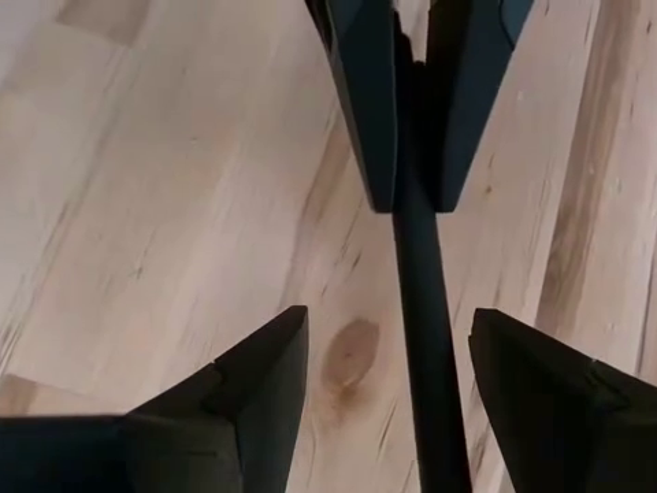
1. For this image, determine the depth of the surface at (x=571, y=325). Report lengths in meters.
0.168 m.
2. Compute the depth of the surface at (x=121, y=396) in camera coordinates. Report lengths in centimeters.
15.5 cm.
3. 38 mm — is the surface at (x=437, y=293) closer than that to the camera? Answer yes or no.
No.
